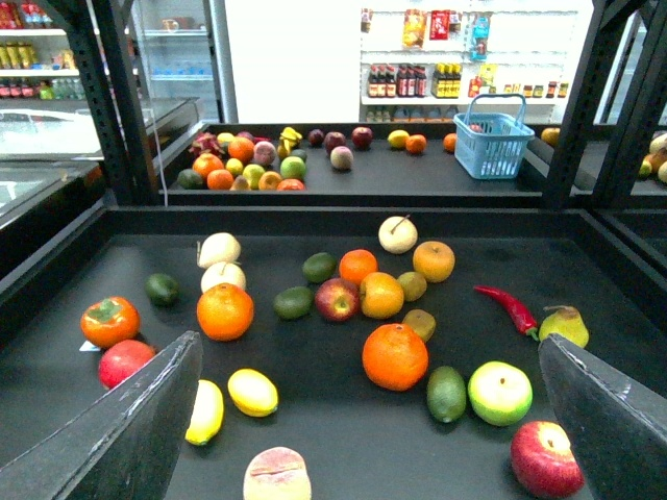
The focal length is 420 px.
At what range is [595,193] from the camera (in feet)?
3.48

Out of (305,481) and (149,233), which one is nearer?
(305,481)

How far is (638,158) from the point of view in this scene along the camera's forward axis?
0.97 metres

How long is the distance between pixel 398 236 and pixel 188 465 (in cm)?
61.9

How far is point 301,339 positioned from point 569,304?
0.52 m

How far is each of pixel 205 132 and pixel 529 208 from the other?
4.467 feet

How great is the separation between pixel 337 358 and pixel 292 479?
249mm

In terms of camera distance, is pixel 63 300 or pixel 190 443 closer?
pixel 190 443

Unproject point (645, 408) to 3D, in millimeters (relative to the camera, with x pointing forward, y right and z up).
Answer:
(71, 54, -27)

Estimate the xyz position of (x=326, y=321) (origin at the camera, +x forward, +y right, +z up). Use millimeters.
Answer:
(762, -12, -121)

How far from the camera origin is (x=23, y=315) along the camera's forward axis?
75.3 cm

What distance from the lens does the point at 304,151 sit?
1.65m

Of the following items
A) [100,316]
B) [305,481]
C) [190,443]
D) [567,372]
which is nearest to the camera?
[567,372]

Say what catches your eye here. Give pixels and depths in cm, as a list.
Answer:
- shelf (109, 114): 92.9 cm
- pear (563, 326): 67.2 cm
- orange (225, 311): 68.0 cm

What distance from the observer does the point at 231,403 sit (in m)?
0.61

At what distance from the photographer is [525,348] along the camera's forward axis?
27.35 inches

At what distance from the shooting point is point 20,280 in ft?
2.52

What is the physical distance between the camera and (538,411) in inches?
23.09
